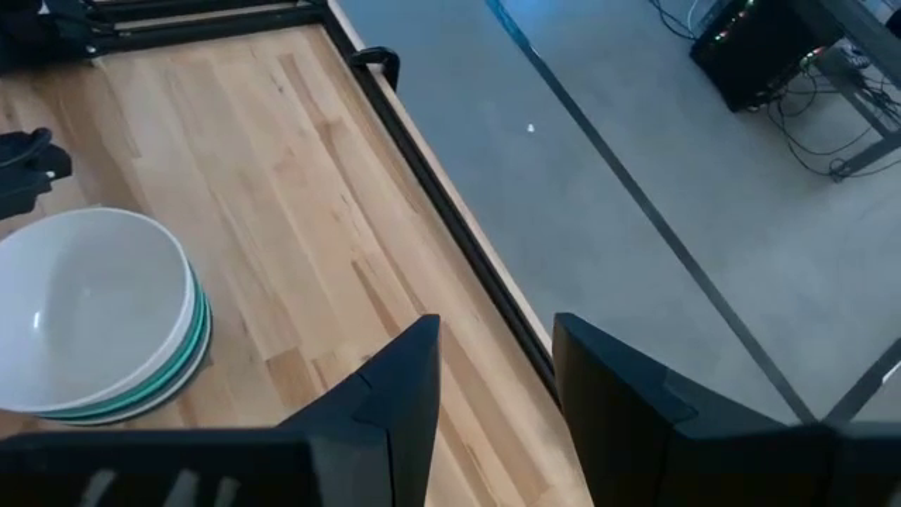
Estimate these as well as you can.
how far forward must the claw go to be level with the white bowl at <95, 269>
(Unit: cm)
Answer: 24.1
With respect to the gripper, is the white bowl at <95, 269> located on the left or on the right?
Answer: left
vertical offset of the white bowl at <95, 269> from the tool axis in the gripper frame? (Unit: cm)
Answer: down: 8.4
